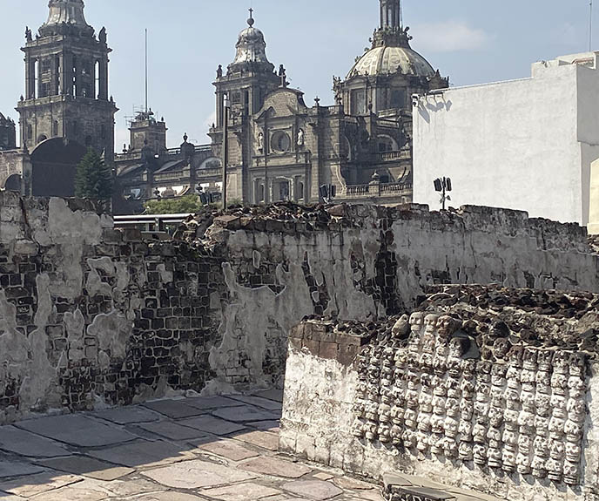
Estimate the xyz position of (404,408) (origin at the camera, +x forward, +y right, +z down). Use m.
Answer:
(6.53, 0.66, 1.00)

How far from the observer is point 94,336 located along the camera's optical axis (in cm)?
846

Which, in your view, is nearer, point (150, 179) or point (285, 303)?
point (285, 303)

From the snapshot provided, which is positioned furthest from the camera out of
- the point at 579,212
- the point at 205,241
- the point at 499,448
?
the point at 579,212

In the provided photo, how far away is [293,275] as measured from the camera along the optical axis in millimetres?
10070

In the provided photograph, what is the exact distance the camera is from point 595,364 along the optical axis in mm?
5523

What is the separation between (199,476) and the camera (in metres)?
6.62

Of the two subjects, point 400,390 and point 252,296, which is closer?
point 400,390

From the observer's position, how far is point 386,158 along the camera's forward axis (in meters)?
65.2

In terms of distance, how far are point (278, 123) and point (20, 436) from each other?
202 feet

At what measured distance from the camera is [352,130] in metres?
67.3

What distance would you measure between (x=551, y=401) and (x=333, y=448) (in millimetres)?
1775

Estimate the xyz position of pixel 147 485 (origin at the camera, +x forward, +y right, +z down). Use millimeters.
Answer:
(6371, -939, 1453)

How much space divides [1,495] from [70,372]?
2260mm

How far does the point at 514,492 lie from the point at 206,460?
7.15 ft

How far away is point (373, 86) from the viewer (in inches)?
2901

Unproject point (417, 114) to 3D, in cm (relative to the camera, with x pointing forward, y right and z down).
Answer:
(3231, 370, -426)

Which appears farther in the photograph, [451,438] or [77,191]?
[77,191]

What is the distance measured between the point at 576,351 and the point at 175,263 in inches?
171

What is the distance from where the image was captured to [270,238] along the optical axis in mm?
9922

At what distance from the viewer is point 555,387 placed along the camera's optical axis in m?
5.68

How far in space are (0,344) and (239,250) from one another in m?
2.61

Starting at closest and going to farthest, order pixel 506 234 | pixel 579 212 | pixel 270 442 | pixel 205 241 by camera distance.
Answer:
pixel 270 442 → pixel 205 241 → pixel 506 234 → pixel 579 212
